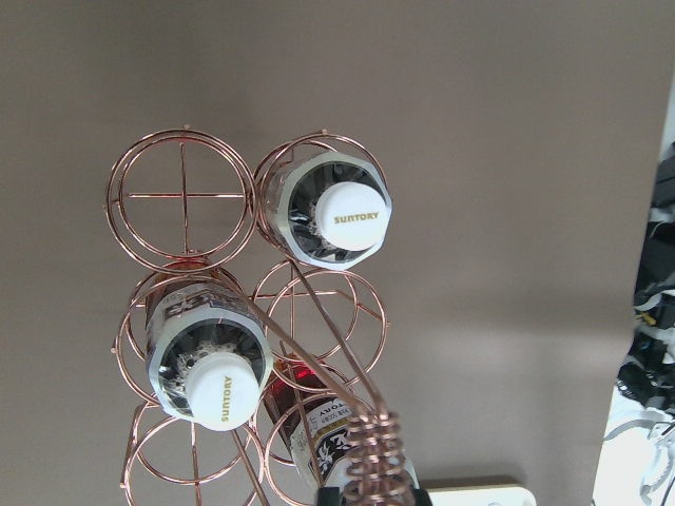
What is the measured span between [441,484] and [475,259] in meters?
0.28

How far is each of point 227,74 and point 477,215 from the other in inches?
12.28

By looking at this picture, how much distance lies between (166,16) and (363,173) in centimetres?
30.6

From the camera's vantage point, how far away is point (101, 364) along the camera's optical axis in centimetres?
48.1

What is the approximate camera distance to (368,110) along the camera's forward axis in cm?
51.7

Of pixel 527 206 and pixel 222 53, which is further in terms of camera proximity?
pixel 527 206

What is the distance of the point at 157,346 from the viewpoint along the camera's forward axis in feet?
0.89

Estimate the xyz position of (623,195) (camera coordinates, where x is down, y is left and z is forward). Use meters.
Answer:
(-0.076, -0.361, 0.619)

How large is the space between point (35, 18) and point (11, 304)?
0.26 m

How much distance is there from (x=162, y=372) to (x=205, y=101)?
29.9 cm

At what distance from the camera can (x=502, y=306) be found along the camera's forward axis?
59.4 centimetres

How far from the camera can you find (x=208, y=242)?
493 millimetres

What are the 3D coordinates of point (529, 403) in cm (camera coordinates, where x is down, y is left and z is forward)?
(18.8, -24.4, 62.5)

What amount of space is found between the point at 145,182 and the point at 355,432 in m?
0.39

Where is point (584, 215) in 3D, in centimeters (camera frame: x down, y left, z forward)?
(-5.0, -30.6, 60.8)

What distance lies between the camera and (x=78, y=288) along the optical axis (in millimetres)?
466

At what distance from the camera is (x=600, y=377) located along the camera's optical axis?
65.1 cm

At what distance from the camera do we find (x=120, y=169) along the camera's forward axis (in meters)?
0.46

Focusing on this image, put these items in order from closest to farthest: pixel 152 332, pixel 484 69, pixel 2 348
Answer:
pixel 152 332
pixel 2 348
pixel 484 69

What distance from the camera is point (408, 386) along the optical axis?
57.5 centimetres

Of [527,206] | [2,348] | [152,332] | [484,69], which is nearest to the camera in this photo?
[152,332]

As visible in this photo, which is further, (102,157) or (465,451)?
(465,451)

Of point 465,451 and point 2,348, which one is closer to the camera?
point 2,348
